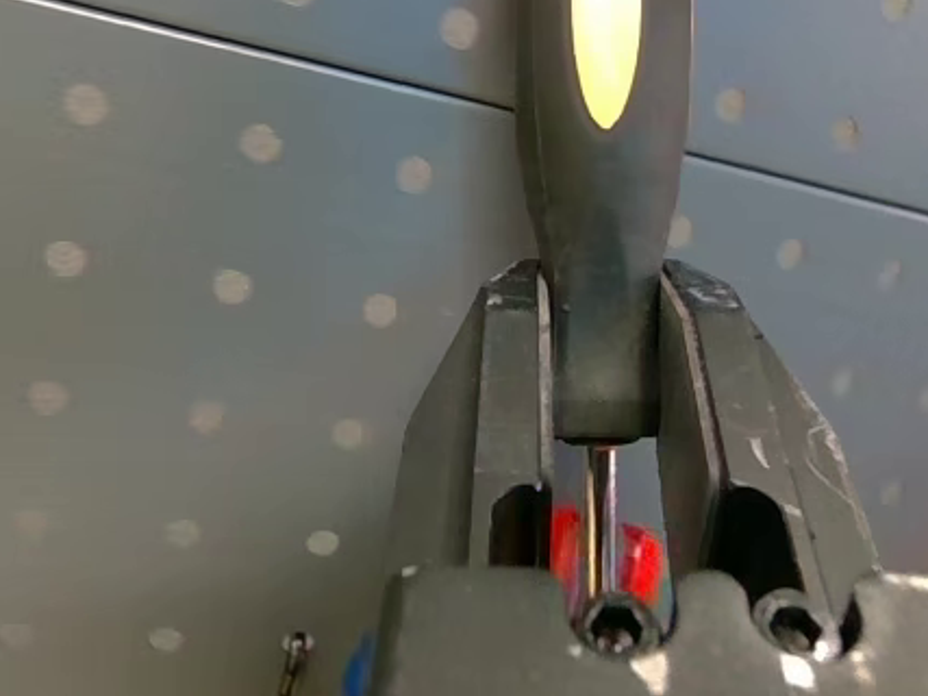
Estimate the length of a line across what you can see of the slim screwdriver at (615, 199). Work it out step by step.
True span ≈ 2.0 cm
Endpoints: (527, 199), (674, 199)
Span in the image = 674 - 527 = 147 px
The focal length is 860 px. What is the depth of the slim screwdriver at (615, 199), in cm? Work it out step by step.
Distance from the camera = focal length * true span / span in the image = 860 * 2.0 / 147 = 11.7 cm
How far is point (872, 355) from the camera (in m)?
0.18
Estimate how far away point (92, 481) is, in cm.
14.3
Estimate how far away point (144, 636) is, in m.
0.16
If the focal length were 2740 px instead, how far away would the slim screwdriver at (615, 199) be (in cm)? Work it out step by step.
Distance from the camera = focal length * true span / span in the image = 2740 * 2.0 / 147 = 37.3 cm
